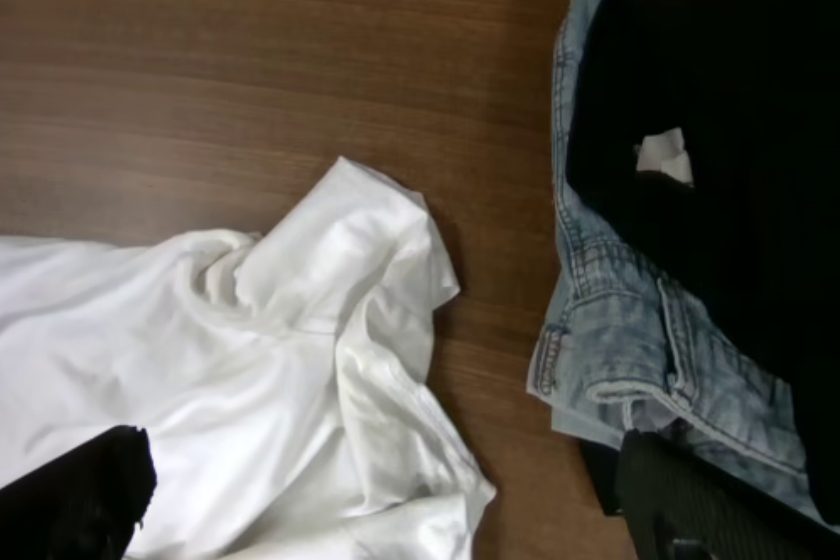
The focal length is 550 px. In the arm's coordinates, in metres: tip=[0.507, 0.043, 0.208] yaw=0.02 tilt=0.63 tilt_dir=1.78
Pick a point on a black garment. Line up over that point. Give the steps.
Black garment: pixel (763, 122)
Spot straight below the gripper: (438, 388)
Error right in the image ≈ 0.134 m
Error up in the image ≈ 0.108 m
Image right, in the arm's axes = (cos(yaw), sin(yaw)) = (cos(0.02), sin(0.02)) = (1.000, 0.020)
Image up, in the arm's axes = (-sin(yaw), cos(yaw)) = (-0.020, 1.000)
Move = error right * image right + error up * image up = 0.134 * (1.000, 0.020) + 0.108 * (-0.020, 1.000) = (0.132, 0.111) m
Target = tip + move = (0.507, 0.043) + (0.132, 0.111) = (0.639, 0.154) m
Distance to move = sqrt(0.132^2 + 0.111^2) = 0.172 m
Lined up to begin with (within 0.02 m)? 0.172 >= 0.02, so no
